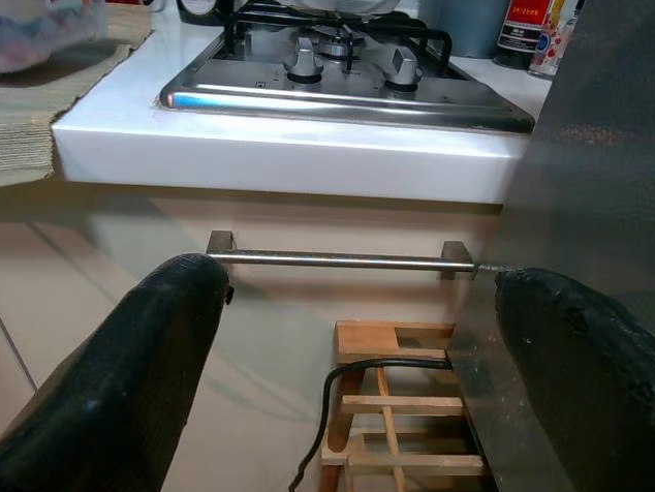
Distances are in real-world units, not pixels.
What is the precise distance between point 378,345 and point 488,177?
15.7 centimetres

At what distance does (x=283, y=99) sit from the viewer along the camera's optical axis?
298 millimetres

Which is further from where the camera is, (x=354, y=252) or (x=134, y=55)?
(x=134, y=55)

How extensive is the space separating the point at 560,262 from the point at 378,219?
0.128 m

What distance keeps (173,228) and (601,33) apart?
27.7 centimetres

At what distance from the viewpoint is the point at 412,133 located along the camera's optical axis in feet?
0.945

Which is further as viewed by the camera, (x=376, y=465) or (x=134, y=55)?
(x=134, y=55)

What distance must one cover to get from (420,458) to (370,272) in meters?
0.136

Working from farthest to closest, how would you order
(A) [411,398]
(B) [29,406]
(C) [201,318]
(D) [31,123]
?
(A) [411,398] → (D) [31,123] → (C) [201,318] → (B) [29,406]

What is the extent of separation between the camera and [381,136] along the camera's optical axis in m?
0.279

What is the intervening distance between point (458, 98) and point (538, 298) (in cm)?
28.1

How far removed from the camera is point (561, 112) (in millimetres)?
214

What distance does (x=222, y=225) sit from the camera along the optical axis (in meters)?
0.304

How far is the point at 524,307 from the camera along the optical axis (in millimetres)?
89

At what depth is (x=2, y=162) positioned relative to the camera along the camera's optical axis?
240 millimetres

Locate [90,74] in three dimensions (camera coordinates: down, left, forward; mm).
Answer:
(-134, 186, 325)

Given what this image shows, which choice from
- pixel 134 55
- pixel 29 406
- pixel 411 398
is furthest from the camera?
pixel 134 55

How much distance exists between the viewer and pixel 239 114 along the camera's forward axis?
0.289 m

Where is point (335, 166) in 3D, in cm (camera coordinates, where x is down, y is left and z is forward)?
(-5.1, -0.5, 27.0)

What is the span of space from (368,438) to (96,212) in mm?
349

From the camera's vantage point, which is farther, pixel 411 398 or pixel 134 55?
pixel 134 55

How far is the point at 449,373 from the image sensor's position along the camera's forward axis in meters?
0.344

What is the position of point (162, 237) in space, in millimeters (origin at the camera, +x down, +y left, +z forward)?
(-7, 122, 309)
